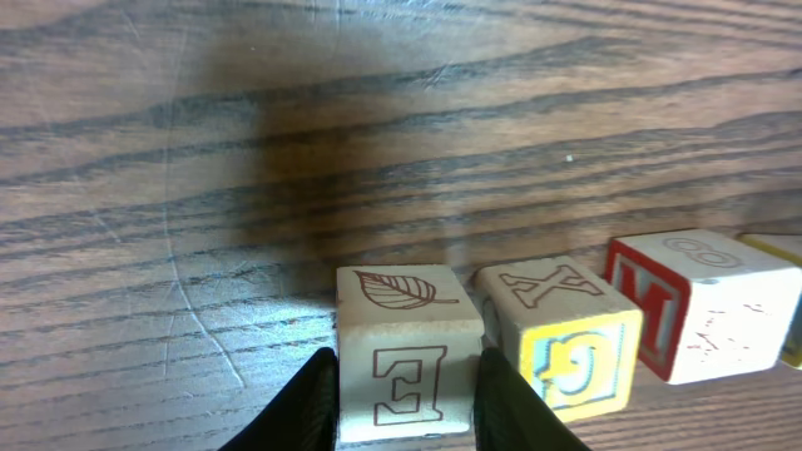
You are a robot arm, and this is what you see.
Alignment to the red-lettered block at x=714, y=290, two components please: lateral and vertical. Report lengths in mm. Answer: Right 73 mm / up 18 mm
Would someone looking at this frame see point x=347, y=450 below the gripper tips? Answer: Yes
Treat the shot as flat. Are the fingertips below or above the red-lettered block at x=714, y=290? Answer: Below
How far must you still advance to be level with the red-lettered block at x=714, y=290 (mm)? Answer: 7 mm
